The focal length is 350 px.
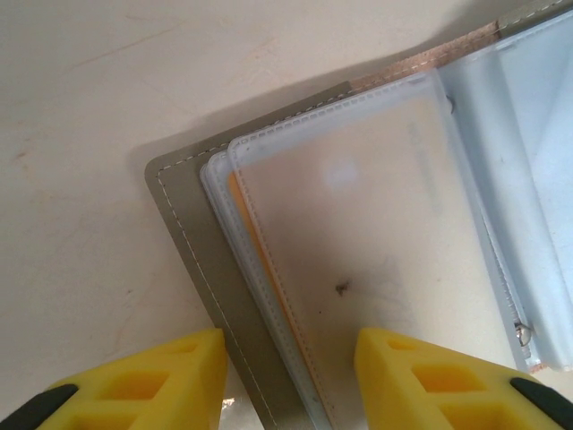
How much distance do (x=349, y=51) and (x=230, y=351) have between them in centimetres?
9.2

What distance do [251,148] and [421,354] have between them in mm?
63

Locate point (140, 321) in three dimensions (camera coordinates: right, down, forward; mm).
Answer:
(-41, 30, 97)

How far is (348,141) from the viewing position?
9.6 centimetres

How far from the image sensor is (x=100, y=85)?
92 millimetres

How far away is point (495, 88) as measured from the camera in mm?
92

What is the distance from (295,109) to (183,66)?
3.2 cm

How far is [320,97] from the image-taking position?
0.099 m

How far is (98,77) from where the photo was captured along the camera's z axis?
9.2 centimetres

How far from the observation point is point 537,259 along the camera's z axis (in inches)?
4.01

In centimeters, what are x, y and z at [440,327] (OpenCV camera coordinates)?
(4.6, 3.4, 10.5)

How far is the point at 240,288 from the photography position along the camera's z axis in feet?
0.327

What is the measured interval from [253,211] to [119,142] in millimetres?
40

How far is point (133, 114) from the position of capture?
9.3 centimetres

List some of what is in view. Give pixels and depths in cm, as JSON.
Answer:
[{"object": "grey card holder", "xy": [192, 243], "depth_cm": 9.7}, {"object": "orange card", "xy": [254, 235], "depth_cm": 9.6}]
